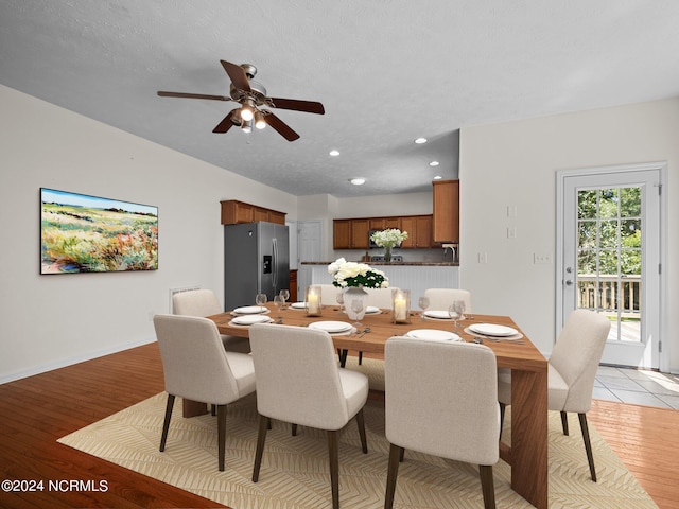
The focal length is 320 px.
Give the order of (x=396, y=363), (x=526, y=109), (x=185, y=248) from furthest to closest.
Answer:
(x=185, y=248) > (x=526, y=109) > (x=396, y=363)

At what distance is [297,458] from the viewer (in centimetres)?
178

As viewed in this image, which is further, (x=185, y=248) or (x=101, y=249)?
(x=185, y=248)

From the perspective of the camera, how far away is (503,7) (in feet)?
6.19

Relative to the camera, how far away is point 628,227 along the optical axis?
10.4 feet

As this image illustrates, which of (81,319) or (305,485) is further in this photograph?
(81,319)

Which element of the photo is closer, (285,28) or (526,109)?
(285,28)

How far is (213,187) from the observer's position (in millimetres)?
5008

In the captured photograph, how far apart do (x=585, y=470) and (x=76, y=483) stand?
101 inches

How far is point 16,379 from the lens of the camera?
2.81m

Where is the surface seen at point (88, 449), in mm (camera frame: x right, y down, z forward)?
(-1440, 1117, 1842)

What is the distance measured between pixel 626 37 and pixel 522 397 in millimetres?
2475

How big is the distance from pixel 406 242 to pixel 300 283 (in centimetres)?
246

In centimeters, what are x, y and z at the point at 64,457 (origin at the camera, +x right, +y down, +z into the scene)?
(-151, 112, 176)

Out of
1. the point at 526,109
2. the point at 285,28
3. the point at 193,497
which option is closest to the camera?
the point at 193,497

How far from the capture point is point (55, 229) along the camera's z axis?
10.1 ft

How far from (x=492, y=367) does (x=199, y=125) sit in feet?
12.0

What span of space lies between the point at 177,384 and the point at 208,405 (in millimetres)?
740

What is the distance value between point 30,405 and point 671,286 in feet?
18.0

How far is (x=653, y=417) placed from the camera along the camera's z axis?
7.27ft

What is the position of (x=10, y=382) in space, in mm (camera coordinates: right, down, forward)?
(-2831, 1099, 2758)

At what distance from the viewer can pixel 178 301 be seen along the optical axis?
2.37 meters

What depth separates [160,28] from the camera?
80.0 inches
